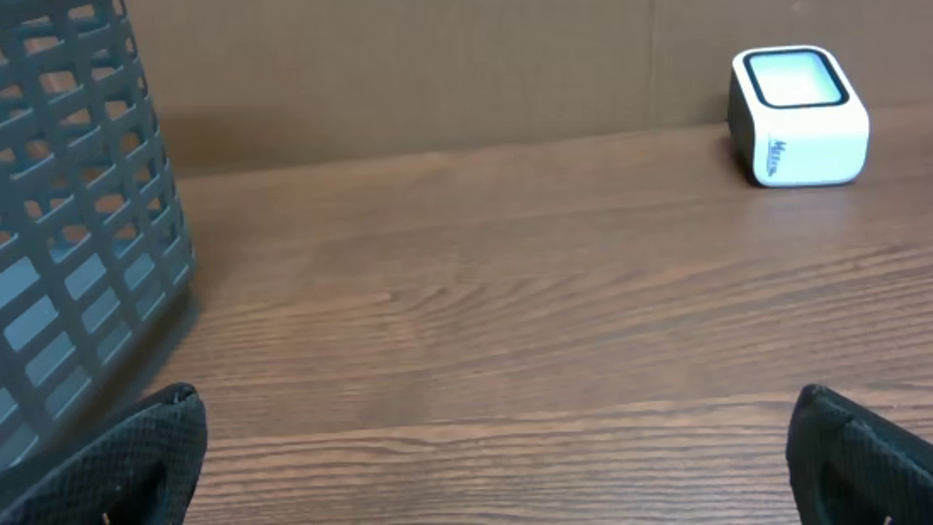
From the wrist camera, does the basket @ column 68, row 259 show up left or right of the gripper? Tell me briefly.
Looks like left.
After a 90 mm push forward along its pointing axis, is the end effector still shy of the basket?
yes
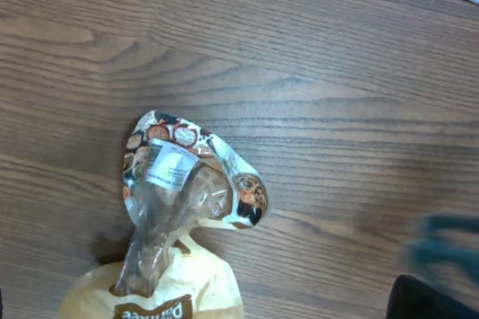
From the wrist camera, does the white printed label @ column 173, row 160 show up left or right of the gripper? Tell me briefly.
Looks like left.
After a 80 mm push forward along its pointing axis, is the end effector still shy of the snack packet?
yes
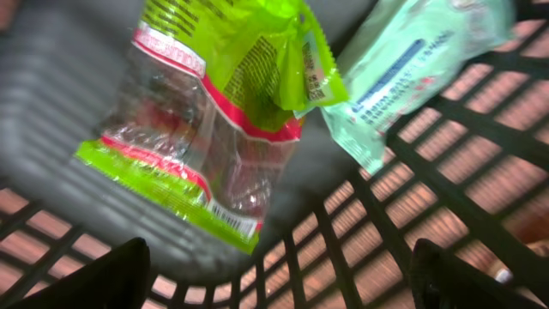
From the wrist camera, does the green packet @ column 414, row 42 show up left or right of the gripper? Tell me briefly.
Looks like right.
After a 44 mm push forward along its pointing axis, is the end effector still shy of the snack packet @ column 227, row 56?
yes
